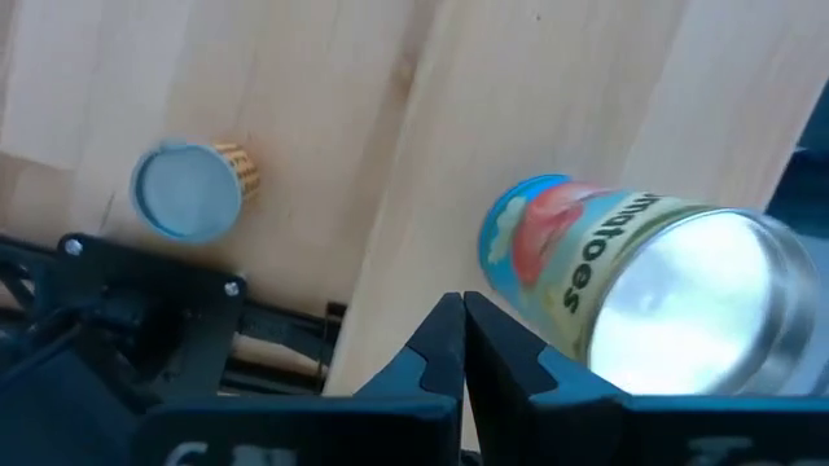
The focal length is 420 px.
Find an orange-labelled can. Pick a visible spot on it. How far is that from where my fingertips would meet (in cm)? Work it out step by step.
Where the fingertips would meet: at (456, 310), depth ~ 11.0 cm
Orange-labelled can: at (196, 189), depth ~ 26.2 cm
Ahead = object depth - fingertip depth = 26.2 - 11.0 = 15.2 cm
Right of the fingertips ~ -14.9 cm
Down from the fingertips ~ -4.9 cm
Total distance = sqrt(ahead**2 + right**2 + down**2) = sqrt(15.2**2 + (-14.9)**2 + (-4.9)**2) = 21.8 cm
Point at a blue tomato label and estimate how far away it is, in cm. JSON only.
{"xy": [605, 276], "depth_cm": 11.3}
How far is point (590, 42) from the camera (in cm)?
18.4
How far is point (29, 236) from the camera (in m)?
0.303
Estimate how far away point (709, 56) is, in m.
0.195
